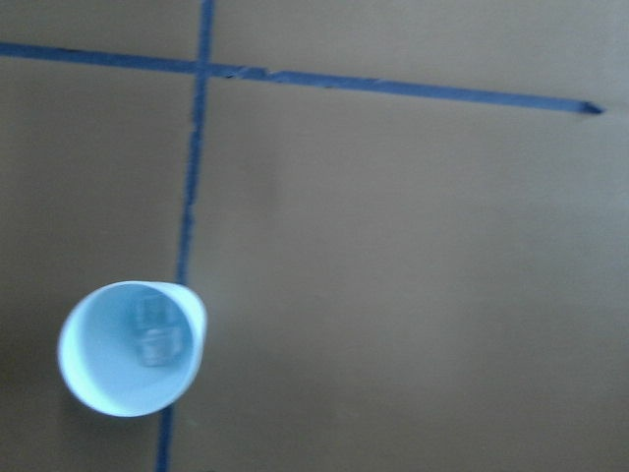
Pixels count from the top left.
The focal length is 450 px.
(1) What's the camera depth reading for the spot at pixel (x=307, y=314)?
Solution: 349 mm.
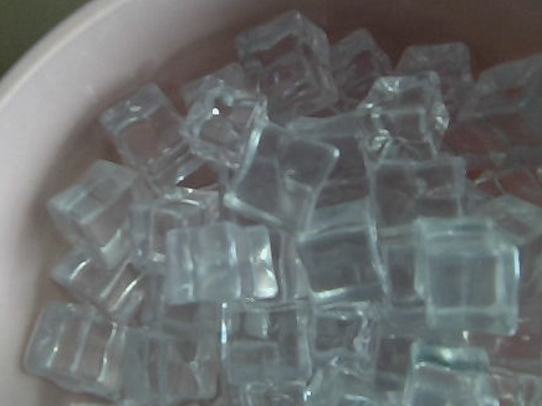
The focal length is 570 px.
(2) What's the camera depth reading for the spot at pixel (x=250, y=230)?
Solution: 155 mm.
